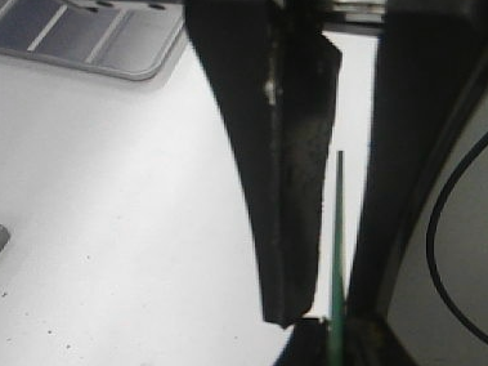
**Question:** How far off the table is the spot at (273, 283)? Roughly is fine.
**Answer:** 196 mm

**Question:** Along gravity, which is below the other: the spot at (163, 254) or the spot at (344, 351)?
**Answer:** the spot at (163, 254)

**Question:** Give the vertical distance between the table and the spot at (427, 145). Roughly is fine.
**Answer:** 226 mm

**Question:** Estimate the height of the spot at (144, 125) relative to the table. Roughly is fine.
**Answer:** 0 mm

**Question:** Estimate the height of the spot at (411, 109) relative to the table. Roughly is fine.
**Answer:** 231 mm

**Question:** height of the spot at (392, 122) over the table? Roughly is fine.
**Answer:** 228 mm

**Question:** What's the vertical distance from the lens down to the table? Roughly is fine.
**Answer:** 317 mm

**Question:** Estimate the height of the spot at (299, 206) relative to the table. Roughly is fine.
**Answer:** 205 mm

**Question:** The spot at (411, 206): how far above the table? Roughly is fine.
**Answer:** 215 mm

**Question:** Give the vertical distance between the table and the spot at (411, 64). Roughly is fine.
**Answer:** 237 mm

